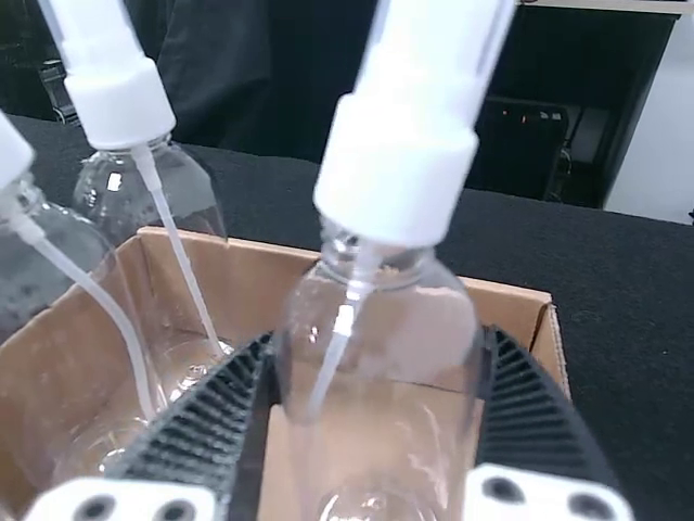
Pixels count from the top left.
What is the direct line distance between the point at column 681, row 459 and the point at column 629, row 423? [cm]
approx 1.9 centimetres

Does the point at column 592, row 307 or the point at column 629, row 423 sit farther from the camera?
The farther one is the point at column 592, row 307.

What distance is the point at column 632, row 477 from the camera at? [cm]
Around 16.3 centimetres.

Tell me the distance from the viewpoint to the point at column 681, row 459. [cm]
Its depth is about 16.7 centimetres.

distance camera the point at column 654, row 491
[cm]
It's about 15.9 centimetres away.

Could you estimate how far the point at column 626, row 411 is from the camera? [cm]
Depth: 18.2 centimetres.

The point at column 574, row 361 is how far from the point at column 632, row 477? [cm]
Somewhere around 4.7 centimetres.

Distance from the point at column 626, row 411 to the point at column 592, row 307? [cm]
They're about 5.3 centimetres apart.

